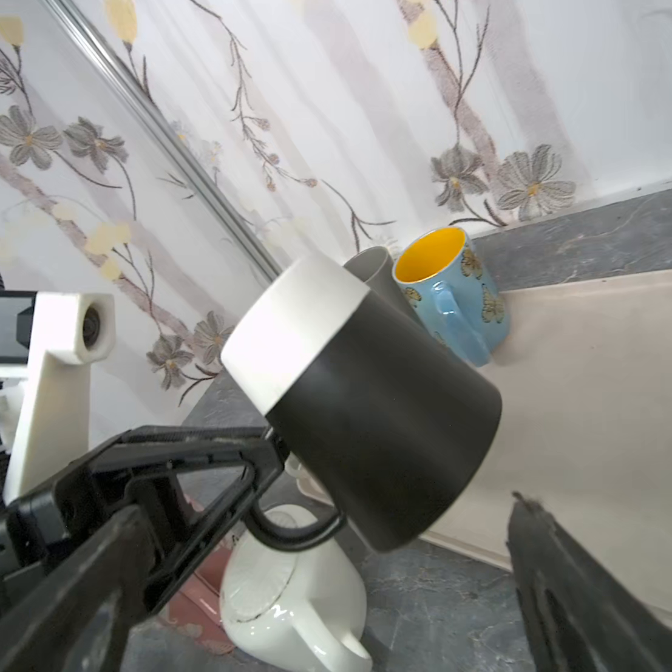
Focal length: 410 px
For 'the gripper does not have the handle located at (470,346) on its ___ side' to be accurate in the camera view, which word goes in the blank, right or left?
left
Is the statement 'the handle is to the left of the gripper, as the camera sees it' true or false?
false
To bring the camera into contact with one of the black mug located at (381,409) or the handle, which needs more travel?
the handle
